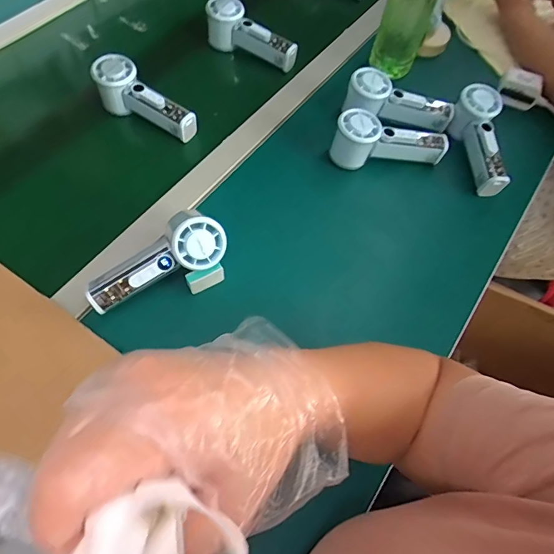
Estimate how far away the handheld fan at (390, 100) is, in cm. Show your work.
Edges: (347, 88), (453, 113)
Actual span ≈ 15.6 cm
Apparent span = √((453 − 347)² + (113 − 88)²) = 109 px
Focal length ≈ 420 px
Distance from the camera = focal length × actual span ÷ apparent span = 420 × 15.6 ÷ 109 = 60.1 cm
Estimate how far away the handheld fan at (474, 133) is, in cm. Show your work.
Edges: (472, 83), (482, 197)
Actual span ≈ 15.8 cm
Apparent span = √((482 − 472)² + (197 − 83)²) = 114 px
Distance from the camera = focal length × actual span ÷ apparent span = 420 × 15.8 ÷ 114 = 58.2 cm
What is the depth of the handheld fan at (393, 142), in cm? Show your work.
Edges: (336, 122), (444, 155)
Actual span ≈ 15.1 cm
Apparent span = √((444 − 336)² + (155 − 122)²) = 113 px
Distance from the camera = focal length × actual span ÷ apparent span = 420 × 15.1 ÷ 113 = 56.1 cm
